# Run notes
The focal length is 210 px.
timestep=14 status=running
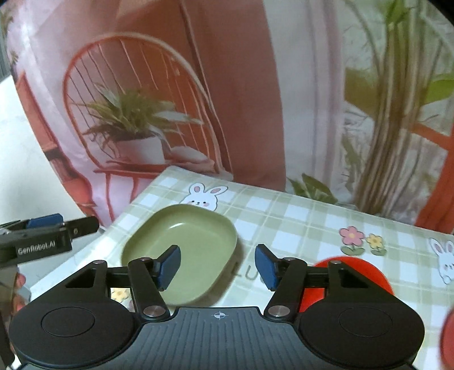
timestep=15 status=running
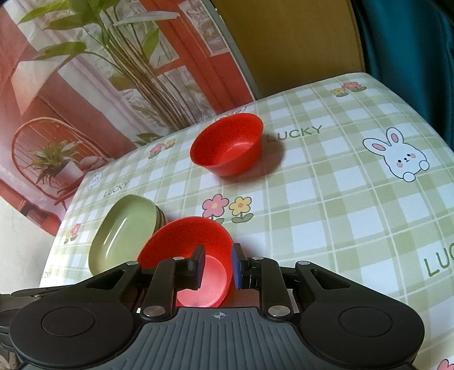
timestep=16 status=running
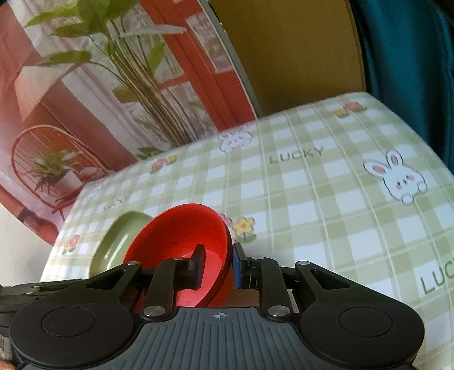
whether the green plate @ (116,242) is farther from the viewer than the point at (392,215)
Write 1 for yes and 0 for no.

1

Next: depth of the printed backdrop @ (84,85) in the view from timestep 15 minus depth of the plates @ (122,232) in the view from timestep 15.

80 millimetres

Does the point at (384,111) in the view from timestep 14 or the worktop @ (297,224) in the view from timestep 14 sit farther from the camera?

the worktop @ (297,224) in the view from timestep 14

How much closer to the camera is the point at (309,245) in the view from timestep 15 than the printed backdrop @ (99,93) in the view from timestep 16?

246 millimetres

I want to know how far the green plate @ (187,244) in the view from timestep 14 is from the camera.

314 millimetres

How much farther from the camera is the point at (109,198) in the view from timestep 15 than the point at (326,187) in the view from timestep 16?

214 millimetres

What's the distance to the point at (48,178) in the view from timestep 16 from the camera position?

658 millimetres

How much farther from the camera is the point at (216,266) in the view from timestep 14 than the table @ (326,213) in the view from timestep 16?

37 millimetres

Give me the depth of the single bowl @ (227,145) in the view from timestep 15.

362 millimetres

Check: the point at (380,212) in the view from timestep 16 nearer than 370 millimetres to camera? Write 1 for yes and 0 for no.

1

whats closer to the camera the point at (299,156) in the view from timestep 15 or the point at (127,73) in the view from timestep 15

the point at (299,156) in the view from timestep 15

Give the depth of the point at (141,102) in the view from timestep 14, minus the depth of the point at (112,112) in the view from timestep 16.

-131 millimetres

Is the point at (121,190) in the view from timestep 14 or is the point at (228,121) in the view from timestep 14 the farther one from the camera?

the point at (121,190) in the view from timestep 14

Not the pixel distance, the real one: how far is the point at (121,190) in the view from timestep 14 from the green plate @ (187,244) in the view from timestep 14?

434 millimetres

